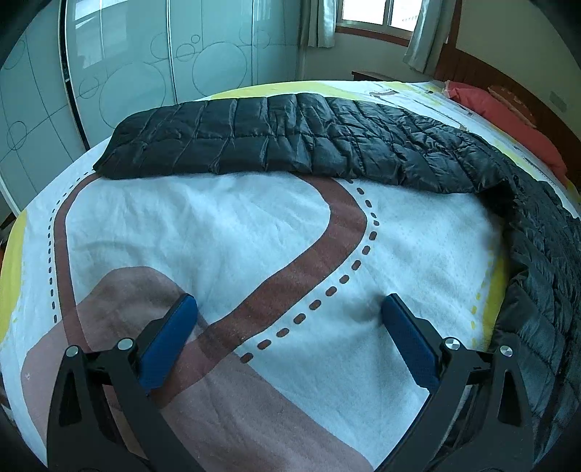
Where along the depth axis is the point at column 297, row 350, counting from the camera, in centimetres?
about 8.5 cm

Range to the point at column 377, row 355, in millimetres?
about 84 mm

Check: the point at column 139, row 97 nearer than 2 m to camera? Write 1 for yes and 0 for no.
1

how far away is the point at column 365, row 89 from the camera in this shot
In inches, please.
about 16.8 in

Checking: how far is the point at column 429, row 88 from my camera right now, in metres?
about 0.808 m

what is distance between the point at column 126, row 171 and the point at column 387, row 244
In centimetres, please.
about 21.5 cm

